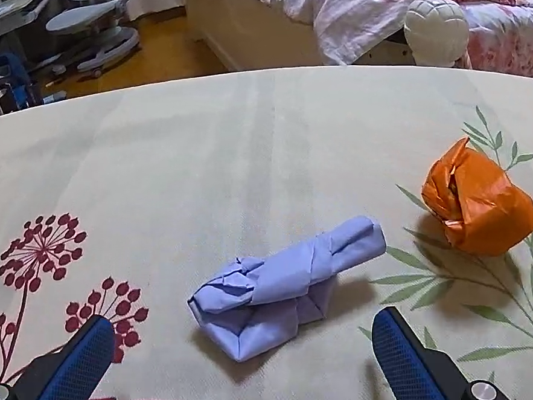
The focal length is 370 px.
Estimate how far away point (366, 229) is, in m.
0.126
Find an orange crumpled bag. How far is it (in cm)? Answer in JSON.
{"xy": [476, 208], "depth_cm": 11.1}
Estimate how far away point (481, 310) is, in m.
0.122
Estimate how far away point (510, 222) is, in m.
0.107
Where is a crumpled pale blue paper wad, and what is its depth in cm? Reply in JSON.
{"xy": [286, 287], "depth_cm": 12.2}
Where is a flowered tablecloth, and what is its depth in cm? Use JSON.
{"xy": [177, 175], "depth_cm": 20.2}
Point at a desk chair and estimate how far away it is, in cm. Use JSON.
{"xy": [93, 0], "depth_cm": 187.1}
